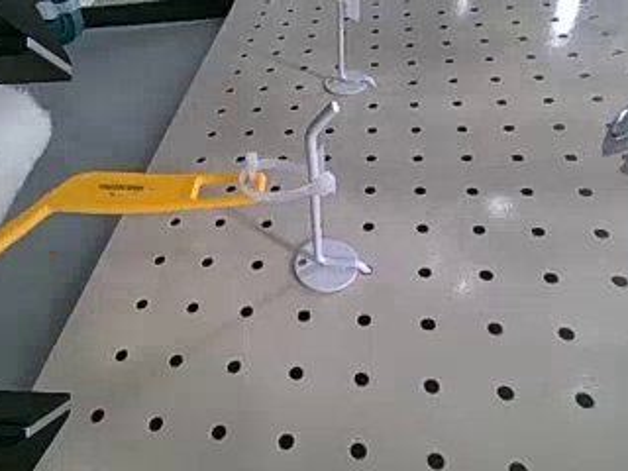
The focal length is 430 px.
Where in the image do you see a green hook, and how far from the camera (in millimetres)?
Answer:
I can't answer that: there isn't a green hook in the photo.
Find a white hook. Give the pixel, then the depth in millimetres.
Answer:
(316, 187), 170 mm
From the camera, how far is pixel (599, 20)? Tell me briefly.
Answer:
Estimated at 358 mm.
